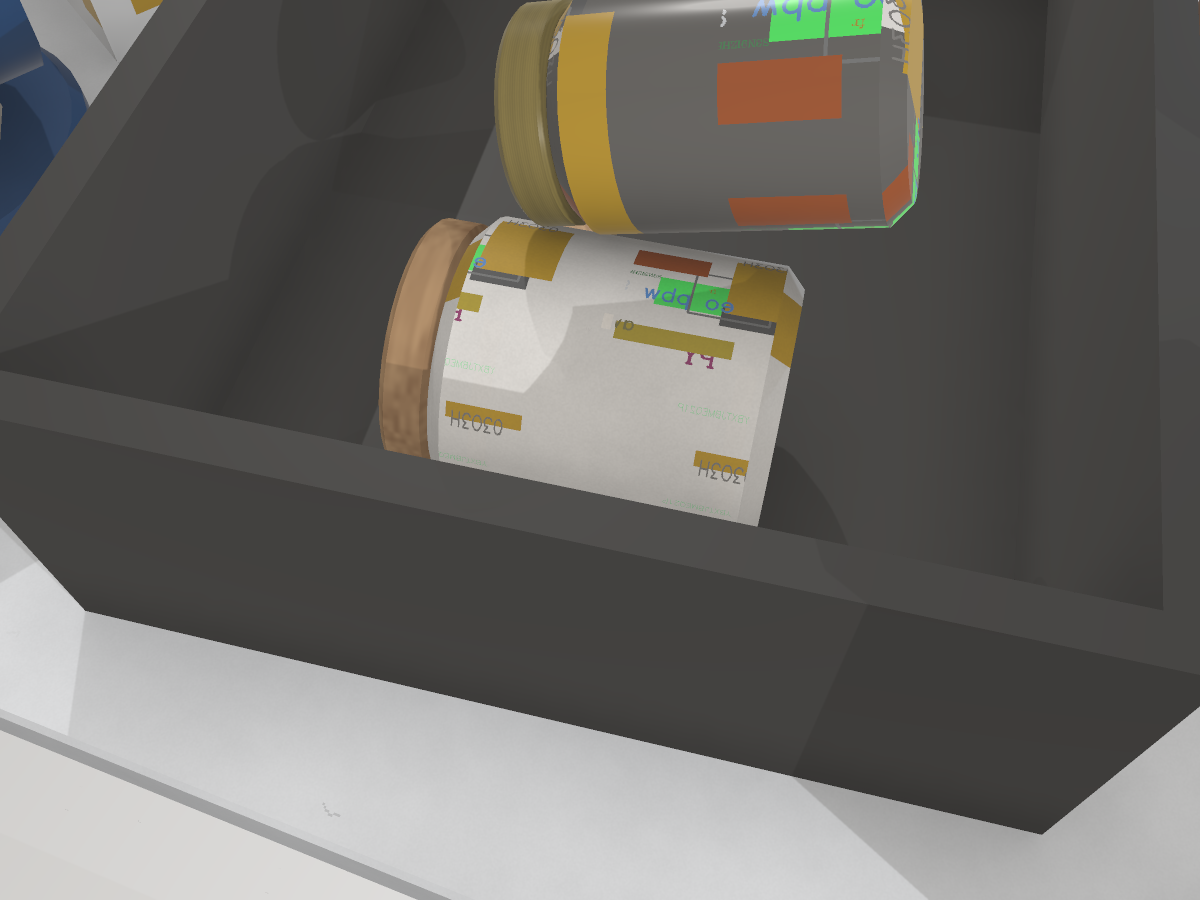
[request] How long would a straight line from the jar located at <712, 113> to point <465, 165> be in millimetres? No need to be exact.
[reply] 204
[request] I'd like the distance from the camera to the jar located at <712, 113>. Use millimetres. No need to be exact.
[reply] 291
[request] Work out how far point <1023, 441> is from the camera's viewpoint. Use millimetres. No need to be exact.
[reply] 400
